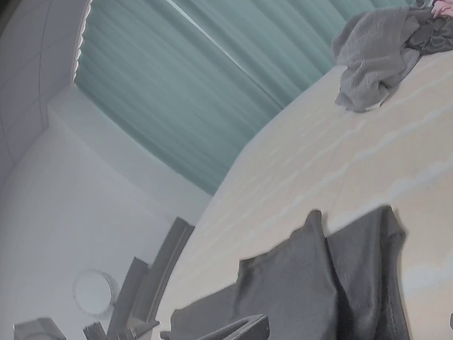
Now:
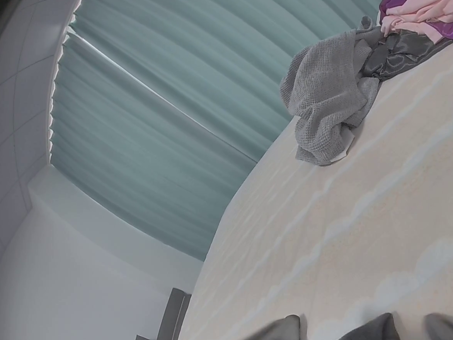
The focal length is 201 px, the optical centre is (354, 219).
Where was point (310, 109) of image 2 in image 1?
[359, 63]
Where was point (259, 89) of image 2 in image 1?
[300, 37]
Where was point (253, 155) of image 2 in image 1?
[279, 100]
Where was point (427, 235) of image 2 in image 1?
[429, 158]
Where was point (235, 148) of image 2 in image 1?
[264, 90]
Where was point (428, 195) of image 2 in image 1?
[435, 136]
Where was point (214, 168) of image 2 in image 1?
[240, 106]
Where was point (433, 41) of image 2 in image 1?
out of view
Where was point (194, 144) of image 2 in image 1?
[224, 80]
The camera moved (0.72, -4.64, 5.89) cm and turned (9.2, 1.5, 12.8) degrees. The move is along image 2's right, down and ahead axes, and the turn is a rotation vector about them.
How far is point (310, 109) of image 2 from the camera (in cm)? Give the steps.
In image 1: (359, 63)
Lens distortion: too large to triangulate
Depth ≈ 22.0 cm
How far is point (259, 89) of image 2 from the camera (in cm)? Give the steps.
In image 1: (300, 37)
Lens distortion: too large to triangulate
Depth ≈ 117.8 cm
